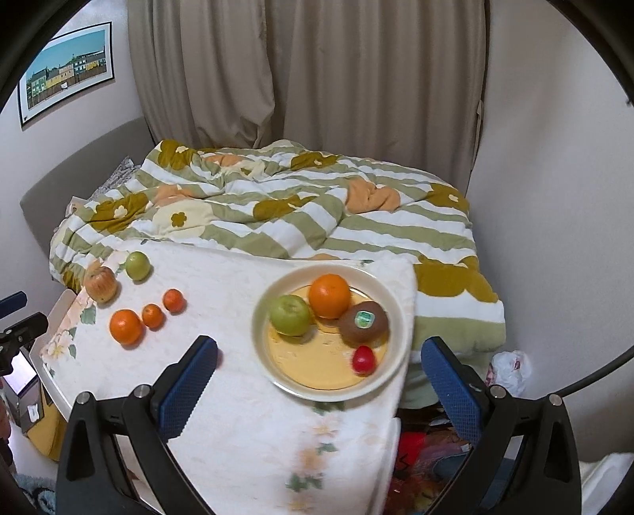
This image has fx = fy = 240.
Need depth of point (140, 241) from the camera.
A. 18 inches B. 12 inches C. 28 inches D. 43 inches
A
Need depth of point (129, 226) from the camera.
A. 33 inches B. 12 inches C. 20 inches
A
Need depth of point (292, 435) from the camera.
A. 9 inches B. 14 inches C. 6 inches
A
Need depth of point (122, 193) from the camera.
A. 73 inches B. 35 inches
B
Need depth of point (398, 276) from the camera.
A. 20 inches B. 10 inches C. 29 inches D. 15 inches
D
Need depth of point (300, 105) from the camera.
A. 44 inches B. 91 inches
A
How far is point (146, 430) away from point (122, 193)?
A. 53 inches B. 36 inches
A
how far is it point (140, 241) to point (398, 276)
A. 11 inches B. 22 inches C. 16 inches
B
